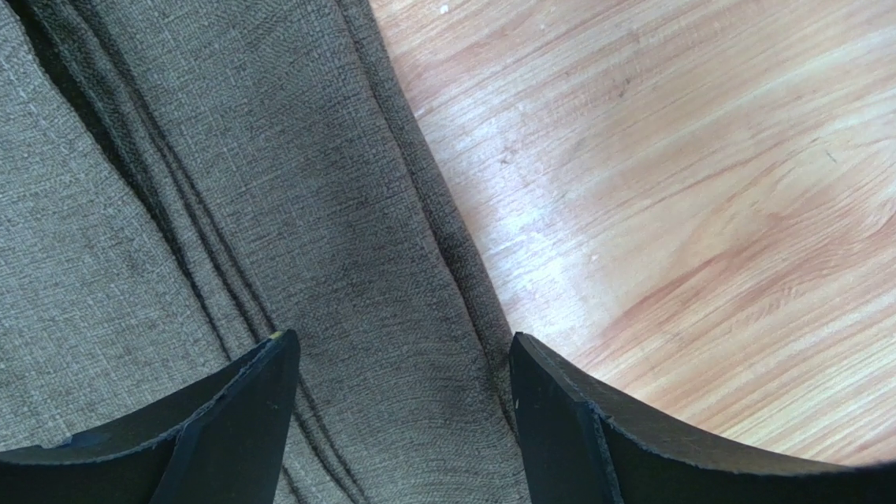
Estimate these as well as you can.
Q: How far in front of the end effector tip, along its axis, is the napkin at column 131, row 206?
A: The gripper's remaining advance to be level with the napkin at column 131, row 206 is 3 centimeters.
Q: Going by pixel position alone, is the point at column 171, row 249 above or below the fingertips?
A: In the picture, the point at column 171, row 249 is above the fingertips.
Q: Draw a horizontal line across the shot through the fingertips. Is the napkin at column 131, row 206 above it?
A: Yep.
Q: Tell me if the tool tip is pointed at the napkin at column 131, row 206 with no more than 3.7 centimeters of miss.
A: nope
